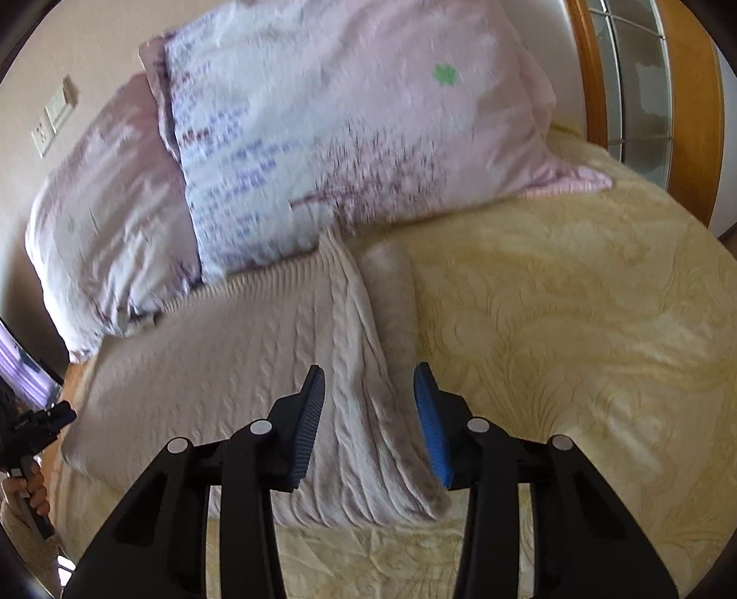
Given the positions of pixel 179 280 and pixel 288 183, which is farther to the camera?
pixel 179 280

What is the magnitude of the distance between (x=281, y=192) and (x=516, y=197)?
219 millimetres

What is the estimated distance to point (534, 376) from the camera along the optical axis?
132 millimetres

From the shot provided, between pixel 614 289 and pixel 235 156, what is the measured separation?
329 millimetres

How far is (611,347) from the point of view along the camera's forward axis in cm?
12.1

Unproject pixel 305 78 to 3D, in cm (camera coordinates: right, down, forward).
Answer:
(-5.3, -18.7, 18.5)

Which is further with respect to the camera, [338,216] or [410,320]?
[338,216]

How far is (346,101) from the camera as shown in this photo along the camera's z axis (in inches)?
7.51

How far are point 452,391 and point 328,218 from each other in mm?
174

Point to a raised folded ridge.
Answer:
(370, 383)

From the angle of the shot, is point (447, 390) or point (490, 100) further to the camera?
point (490, 100)

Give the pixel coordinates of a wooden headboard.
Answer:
(697, 88)

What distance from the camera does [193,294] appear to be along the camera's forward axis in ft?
1.006

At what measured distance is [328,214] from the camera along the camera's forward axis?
239 millimetres

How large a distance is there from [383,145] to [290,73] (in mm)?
112

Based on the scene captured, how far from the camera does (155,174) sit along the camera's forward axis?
25.9cm

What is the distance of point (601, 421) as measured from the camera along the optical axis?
0.322 feet

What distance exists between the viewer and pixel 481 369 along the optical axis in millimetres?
148

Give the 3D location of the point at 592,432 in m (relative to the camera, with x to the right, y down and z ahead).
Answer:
(0.110, 0.066, 0.097)
